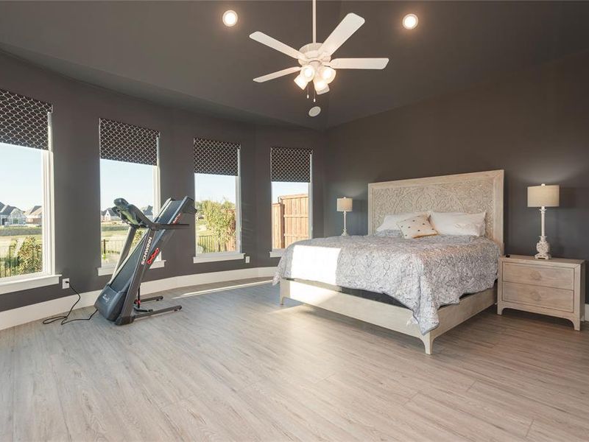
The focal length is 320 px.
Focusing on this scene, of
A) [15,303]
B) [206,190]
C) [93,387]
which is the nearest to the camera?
[93,387]

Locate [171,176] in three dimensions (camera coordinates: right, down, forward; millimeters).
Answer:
(-1892, -685, 4841)

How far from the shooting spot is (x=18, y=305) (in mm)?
3236

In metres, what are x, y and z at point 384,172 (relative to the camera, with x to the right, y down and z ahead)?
(1.50, -0.82, 5.41)

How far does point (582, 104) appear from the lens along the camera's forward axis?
3551 millimetres

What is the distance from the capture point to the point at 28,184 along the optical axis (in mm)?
3482

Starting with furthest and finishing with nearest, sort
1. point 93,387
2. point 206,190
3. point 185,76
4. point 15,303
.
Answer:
1. point 206,190
2. point 185,76
3. point 15,303
4. point 93,387

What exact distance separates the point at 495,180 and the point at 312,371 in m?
3.37

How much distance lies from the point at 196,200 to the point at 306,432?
4.15 metres

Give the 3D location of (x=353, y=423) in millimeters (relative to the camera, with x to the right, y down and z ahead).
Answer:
(317, 1103, 1754)

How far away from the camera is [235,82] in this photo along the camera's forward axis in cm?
452

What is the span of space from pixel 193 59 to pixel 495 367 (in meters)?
4.42

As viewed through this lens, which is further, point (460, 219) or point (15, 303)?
point (460, 219)

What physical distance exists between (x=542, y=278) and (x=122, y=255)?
14.8 ft

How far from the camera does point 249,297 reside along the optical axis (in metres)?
4.34

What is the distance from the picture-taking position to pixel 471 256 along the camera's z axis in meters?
3.26

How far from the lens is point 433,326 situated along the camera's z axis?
8.23 feet

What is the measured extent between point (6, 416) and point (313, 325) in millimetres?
2377

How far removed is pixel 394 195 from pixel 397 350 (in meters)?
2.93

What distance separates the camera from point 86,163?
395 cm

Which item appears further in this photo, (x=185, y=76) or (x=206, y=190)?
(x=206, y=190)

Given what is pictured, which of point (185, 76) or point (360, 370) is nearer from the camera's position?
point (360, 370)

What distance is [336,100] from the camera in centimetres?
553
